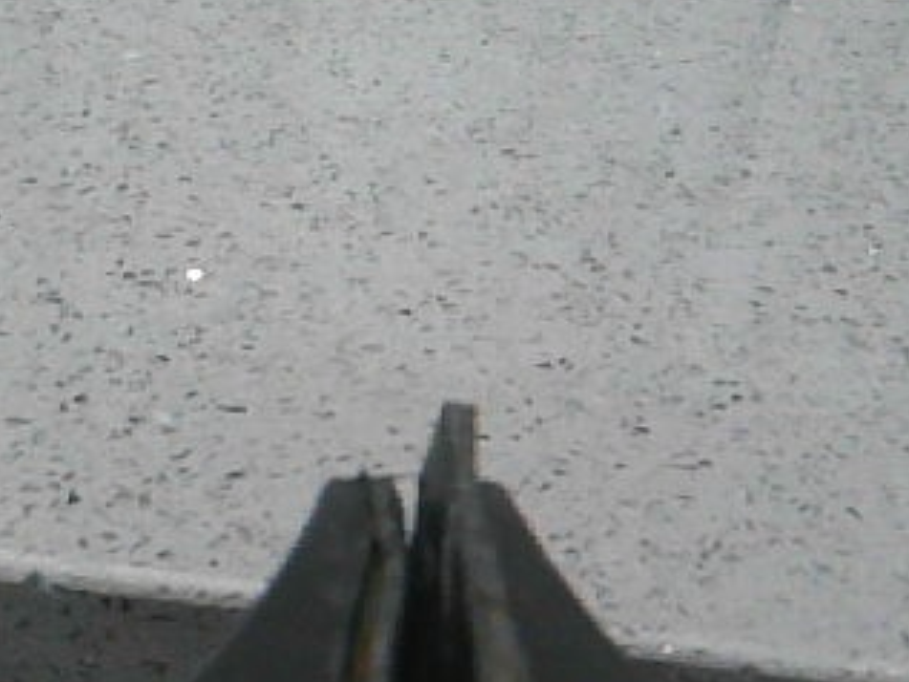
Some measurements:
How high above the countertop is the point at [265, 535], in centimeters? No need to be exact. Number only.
0
